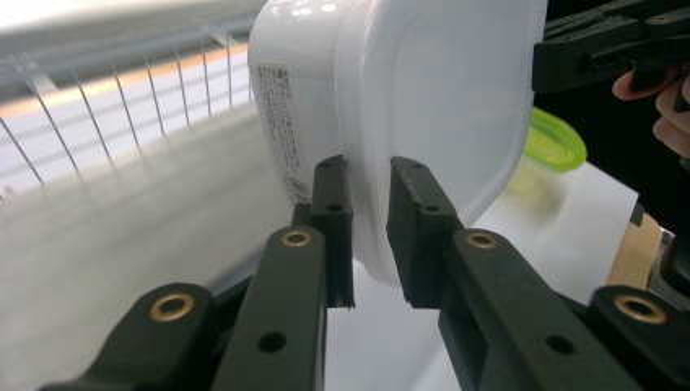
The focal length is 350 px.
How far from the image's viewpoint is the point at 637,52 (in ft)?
0.493

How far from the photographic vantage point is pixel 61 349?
0.206m

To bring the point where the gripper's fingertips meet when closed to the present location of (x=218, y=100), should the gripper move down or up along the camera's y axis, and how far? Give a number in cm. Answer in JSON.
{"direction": "up", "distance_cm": 11.0}

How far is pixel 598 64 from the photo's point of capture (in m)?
0.157

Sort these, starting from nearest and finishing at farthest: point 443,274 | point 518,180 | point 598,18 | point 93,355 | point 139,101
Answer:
point 443,274, point 598,18, point 93,355, point 139,101, point 518,180

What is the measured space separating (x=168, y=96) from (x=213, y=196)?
165mm

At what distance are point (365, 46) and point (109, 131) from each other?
33.2 cm

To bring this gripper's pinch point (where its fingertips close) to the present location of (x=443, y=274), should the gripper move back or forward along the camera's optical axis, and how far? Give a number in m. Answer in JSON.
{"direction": "back", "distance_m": 0.030}

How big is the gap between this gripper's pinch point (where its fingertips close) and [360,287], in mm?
193

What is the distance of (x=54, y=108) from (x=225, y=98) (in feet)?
0.530

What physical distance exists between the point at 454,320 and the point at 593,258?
372mm

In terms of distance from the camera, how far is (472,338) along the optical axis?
7.1 cm

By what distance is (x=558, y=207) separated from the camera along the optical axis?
1.333 feet

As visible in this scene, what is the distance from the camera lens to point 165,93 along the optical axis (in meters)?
0.390

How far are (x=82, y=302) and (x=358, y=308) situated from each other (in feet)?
0.617

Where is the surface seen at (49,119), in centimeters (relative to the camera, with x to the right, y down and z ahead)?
(-27.1, -7.0, 32.2)

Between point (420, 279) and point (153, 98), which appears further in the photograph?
point (153, 98)

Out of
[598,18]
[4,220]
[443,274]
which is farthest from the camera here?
[4,220]

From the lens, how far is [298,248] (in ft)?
0.227

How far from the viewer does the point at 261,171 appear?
0.328 meters

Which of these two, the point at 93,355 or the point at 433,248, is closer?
the point at 433,248

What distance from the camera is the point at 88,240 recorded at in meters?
0.252

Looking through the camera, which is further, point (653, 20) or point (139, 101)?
point (139, 101)

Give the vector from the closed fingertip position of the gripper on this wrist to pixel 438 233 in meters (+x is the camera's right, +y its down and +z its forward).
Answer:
(0.012, 0.007, -0.030)

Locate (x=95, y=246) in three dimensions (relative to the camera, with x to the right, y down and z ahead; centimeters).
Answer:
(-17.9, 3.6, 25.0)

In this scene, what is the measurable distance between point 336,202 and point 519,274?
4.2cm

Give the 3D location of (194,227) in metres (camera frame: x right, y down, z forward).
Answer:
(-0.118, 0.025, 0.276)
